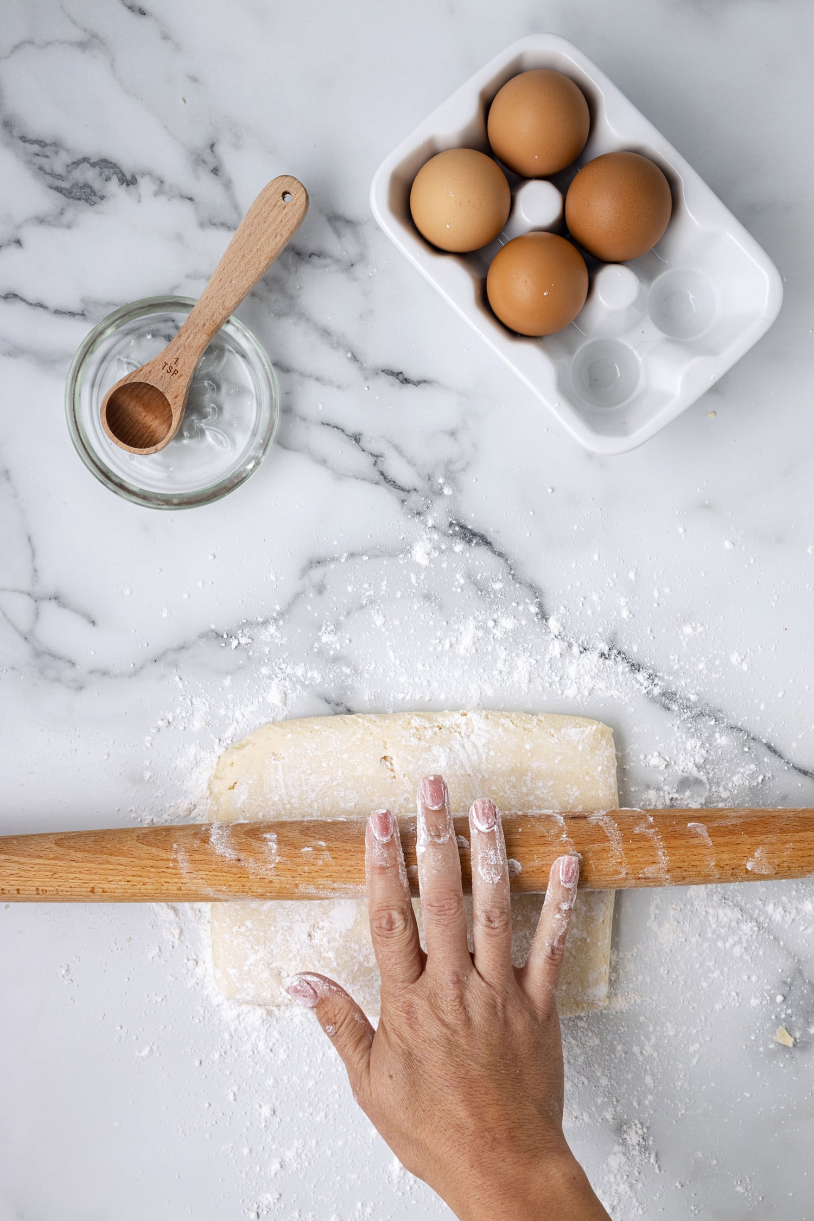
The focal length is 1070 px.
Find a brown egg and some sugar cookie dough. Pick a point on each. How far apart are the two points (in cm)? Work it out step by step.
Brown egg: pixel (618, 207), depth ≈ 43.0 cm
Sugar cookie dough: pixel (393, 780), depth ≈ 46.8 cm
Offset across the image ≈ 25.3 cm
Depth offset = 46.8 − 43.0 = 3.8 cm
Distance = √(offset across the image² + depth offset²) = √(25.3² + 3.8²) = 25.6 cm
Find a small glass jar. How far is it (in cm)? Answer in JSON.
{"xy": [209, 412], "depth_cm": 48.4}
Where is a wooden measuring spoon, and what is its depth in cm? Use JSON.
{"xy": [228, 285], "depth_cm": 46.1}
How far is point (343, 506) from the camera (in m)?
0.49
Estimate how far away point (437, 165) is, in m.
0.43
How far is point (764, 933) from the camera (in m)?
0.50
